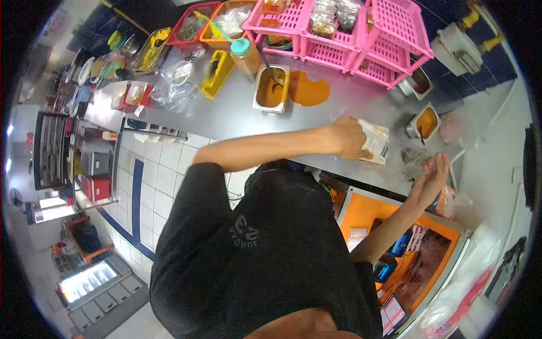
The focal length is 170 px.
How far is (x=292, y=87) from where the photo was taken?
61.4cm

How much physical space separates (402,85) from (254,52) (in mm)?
608

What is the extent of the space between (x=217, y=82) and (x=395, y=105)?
757 mm

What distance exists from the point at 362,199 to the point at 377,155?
245 mm

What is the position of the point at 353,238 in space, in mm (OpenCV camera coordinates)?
(320, 273, 591)

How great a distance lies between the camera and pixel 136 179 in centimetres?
171.3

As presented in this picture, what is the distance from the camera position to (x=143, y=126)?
3.532ft

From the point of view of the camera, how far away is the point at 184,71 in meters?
0.592

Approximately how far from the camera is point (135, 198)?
1737 millimetres

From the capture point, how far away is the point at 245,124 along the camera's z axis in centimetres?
67.0

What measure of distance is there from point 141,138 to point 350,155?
146.8 cm

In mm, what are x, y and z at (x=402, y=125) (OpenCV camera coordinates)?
(543, -179, 558)

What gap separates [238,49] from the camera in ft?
1.361

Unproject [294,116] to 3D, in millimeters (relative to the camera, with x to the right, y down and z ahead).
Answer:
(86, -196, 633)

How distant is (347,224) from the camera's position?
1.981 feet

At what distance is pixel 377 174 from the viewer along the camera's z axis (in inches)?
21.94
